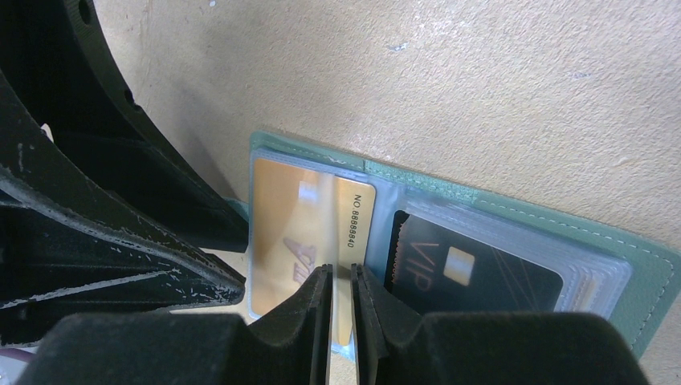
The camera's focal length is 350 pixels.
the card holder at x=613, y=268 L-R distance from jaws - right 0.08 meters
the tan credit card at x=313, y=206 left-right relation to gripper - left
gripper approach distance the tan credit card at x=313, y=206 - 0.02 meters
